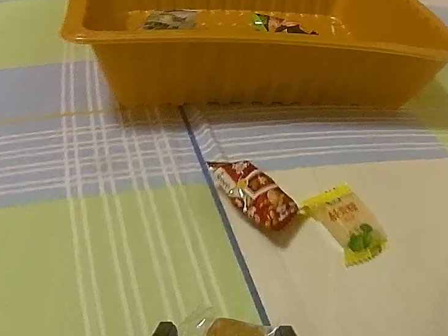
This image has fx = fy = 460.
Is the red-brown snack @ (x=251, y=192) too wide relative to a 10 mm gripper opening? Answer yes or no.
Yes.
which way does the red-brown snack move in the image to get to the orange tray @ (x=380, y=46), up or down?
Up.
The red-brown snack stays where it is. Does the orange tray @ (x=380, y=46) need to be moved left or right to reach it?
Left.
